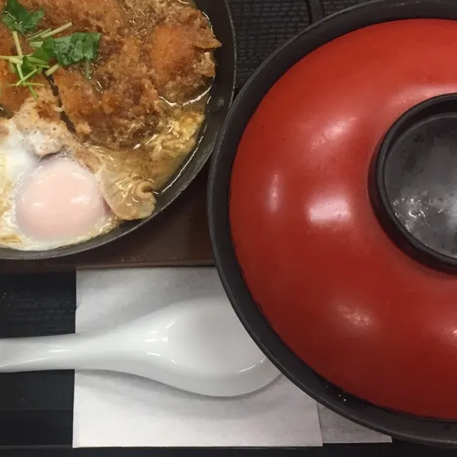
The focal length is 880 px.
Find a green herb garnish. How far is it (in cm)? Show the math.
Pixel: (44, 46)
Opposite edges: (2, 20), (90, 64)
Size in the image = sqrt((90 - 2)**2 + (64 - 20)**2) = 98 px
Real size ~ 4.9 cm
Depth = focal length * real size / size in the image = 880 * 4.9 / 98 = 44.0 cm
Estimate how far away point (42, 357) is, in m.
0.401
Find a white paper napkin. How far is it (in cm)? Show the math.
Pixel: (163, 404)
Opposite edges: (75, 316), (316, 446)
Size in the image = sqrt((316 - 75)**2 + (446 - 316)**2) = 274 px
Real size ~ 12.5 cm
Depth = focal length * real size / size in the image = 880 * 12.5 / 274 = 40.1 cm
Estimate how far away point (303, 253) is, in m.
0.316
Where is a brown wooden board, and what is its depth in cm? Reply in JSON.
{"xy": [168, 225], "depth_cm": 41.6}
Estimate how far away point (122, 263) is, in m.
0.413
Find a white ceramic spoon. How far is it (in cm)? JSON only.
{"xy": [150, 349], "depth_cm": 39.8}
